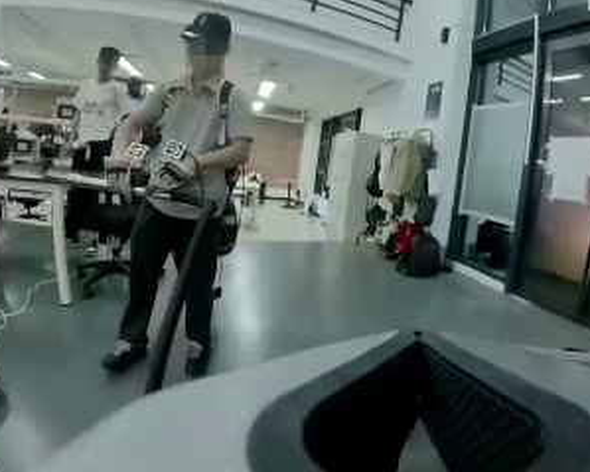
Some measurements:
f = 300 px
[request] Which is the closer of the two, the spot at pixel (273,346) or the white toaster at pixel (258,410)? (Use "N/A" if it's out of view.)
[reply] N/A
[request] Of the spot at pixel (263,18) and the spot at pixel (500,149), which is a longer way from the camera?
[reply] The spot at pixel (263,18).
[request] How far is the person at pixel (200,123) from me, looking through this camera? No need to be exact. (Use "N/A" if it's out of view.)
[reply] 4 feet.
